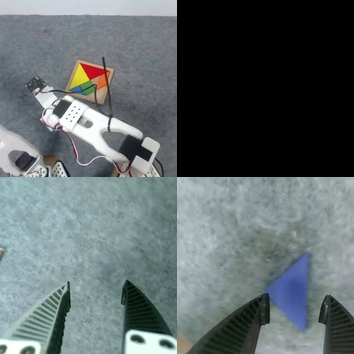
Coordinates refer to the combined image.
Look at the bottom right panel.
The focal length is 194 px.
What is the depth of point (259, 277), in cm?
17.7
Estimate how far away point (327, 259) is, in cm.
17.1
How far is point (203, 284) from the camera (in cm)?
18.1
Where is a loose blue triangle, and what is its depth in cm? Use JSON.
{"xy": [292, 288], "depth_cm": 17.0}
